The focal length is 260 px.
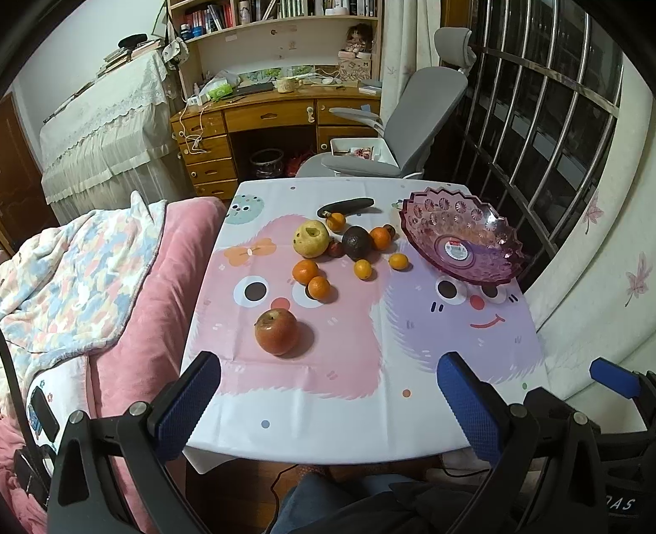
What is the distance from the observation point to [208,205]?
854 millimetres

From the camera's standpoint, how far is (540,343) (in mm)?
368

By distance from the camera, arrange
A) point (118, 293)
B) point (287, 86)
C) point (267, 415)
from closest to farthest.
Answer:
point (267, 415), point (118, 293), point (287, 86)

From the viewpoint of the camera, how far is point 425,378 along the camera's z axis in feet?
1.168

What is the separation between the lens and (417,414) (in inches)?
12.66

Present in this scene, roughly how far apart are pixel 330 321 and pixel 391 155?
81.0 centimetres

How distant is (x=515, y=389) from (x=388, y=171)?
0.632 meters

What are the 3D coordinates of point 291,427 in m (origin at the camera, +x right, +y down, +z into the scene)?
(-0.052, 0.227, 0.316)

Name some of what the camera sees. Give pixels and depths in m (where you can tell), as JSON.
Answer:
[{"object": "table", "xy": [412, 421], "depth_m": 0.316}, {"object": "dark avocado", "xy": [356, 243], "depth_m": 0.467}, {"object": "empty pink glass bowl", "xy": [462, 240]}, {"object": "dark cucumber", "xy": [346, 207], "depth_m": 0.569}, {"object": "red apple", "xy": [276, 332], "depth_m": 0.359}, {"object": "grey office chair", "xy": [395, 134], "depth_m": 0.937}]

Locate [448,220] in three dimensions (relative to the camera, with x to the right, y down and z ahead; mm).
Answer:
(280, -110, 551)

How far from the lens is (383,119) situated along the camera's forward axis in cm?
107.7

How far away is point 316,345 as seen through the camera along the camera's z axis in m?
0.397

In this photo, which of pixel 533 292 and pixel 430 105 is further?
pixel 430 105

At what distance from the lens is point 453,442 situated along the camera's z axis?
28.6 centimetres

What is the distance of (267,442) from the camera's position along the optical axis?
30.1 centimetres

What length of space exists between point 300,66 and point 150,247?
1.487 meters

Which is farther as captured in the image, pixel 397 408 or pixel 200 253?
pixel 200 253

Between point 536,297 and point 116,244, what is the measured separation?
1.280 m
